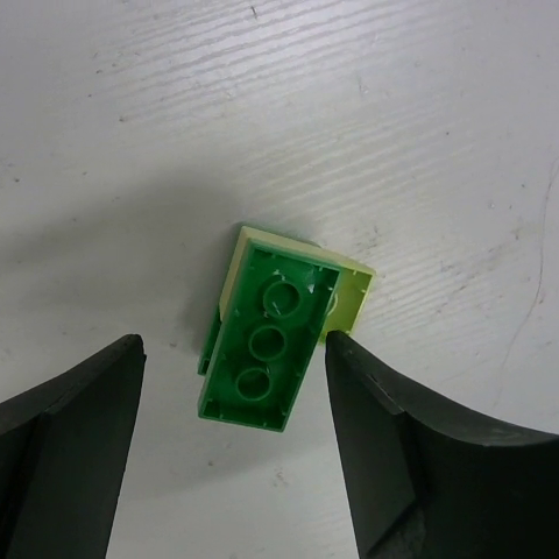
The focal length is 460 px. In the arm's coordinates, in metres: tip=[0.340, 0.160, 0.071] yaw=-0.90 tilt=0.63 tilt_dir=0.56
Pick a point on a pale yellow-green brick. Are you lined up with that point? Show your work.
Pale yellow-green brick: at (351, 289)
Spot straight below the gripper: (233, 338)
Error right in the image ≈ 0.042 m
Error up in the image ≈ 0.013 m
Image right, in the arm's axes = (cos(yaw), sin(yaw)) = (cos(-0.90), sin(-0.90)) = (0.622, -0.783)
Image up, in the arm's axes = (-sin(yaw), cos(yaw)) = (0.783, 0.622)
Move = error right · image right + error up · image up = 0.042 · (0.622, -0.783) + 0.013 · (0.783, 0.622) = (0.036, -0.025) m
Target = tip + move = (0.340, 0.160) + (0.036, -0.025) = (0.376, 0.135) m
Distance to move = √(0.036² + (-0.025)²) = 0.044 m
Lined up (within 0.02 m)? 0.044 ≥ 0.02, so no
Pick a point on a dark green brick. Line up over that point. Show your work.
Dark green brick: at (264, 344)
Spot straight below the gripper: (233, 338)
Error right in the image ≈ 0.010 m
Error up in the image ≈ -0.003 m
Image right, in the arm's axes = (cos(yaw), sin(yaw)) = (cos(-0.90), sin(-0.90)) = (0.622, -0.783)
Image up, in the arm's axes = (-sin(yaw), cos(yaw)) = (0.783, 0.622)
Move = error right · image right + error up · image up = 0.010 · (0.622, -0.783) + (-0.003) · (0.783, 0.622) = (0.004, -0.010) m
Target = tip + move = (0.340, 0.160) + (0.004, -0.010) = (0.344, 0.150) m
Distance to move = √(0.004² + (-0.010)²) = 0.011 m
Lined up before moving (within 0.02 m)? 0.011 < 0.02, so yes
